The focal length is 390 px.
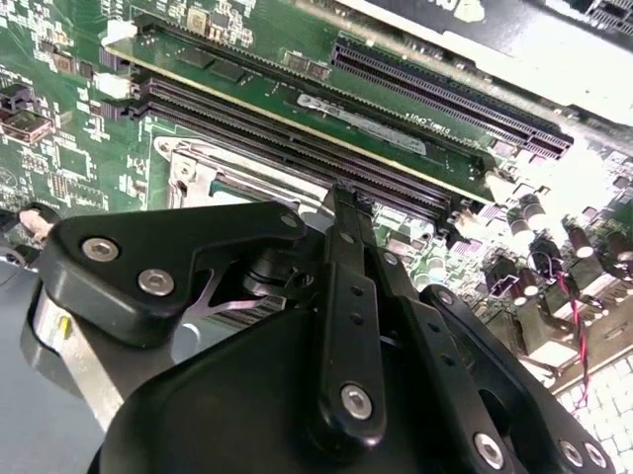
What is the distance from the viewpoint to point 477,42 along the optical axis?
0.068 m

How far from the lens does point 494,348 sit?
0.335 ft

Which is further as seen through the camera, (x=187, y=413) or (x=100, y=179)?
(x=100, y=179)

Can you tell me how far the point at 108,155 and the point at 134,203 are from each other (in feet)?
0.091

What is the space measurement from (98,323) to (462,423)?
0.066 meters

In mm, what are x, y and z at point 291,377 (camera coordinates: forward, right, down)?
(70, -4, 26)

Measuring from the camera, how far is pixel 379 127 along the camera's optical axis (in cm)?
13.8

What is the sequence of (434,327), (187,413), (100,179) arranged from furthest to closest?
(100,179) > (434,327) > (187,413)

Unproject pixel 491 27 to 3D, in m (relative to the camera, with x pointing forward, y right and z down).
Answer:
(0.066, 0.030, -0.036)

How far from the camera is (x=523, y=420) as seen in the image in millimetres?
86

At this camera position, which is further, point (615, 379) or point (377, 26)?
point (615, 379)

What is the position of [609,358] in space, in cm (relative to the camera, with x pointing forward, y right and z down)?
(16.2, 12.3, 5.2)

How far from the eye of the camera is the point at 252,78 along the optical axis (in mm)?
135

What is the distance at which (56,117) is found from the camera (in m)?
0.176

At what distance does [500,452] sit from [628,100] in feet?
0.214

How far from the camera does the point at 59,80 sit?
0.539ft

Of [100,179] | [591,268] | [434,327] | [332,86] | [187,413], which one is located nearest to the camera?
[187,413]

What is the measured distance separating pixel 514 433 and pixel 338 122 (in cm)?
10.0

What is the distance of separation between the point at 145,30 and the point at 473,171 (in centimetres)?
12.5

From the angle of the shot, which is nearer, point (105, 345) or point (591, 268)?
point (105, 345)

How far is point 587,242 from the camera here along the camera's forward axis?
159 millimetres

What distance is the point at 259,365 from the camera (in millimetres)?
69

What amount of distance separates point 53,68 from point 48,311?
0.135 meters
